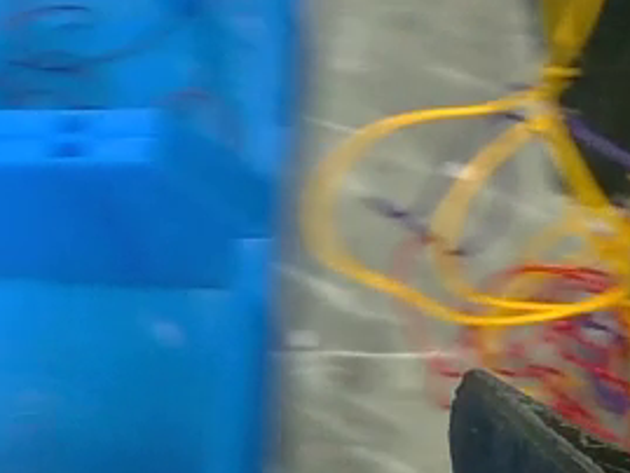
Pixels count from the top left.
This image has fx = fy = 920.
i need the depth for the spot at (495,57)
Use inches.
Approximately 18.0 inches
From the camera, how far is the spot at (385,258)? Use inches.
Approximately 16.3 inches
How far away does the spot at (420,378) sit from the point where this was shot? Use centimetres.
Approximately 38.9 centimetres
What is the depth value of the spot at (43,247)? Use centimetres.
Approximately 38.5 centimetres
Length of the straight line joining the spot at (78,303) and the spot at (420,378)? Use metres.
Approximately 0.158 metres
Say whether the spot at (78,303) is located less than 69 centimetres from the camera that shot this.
Yes
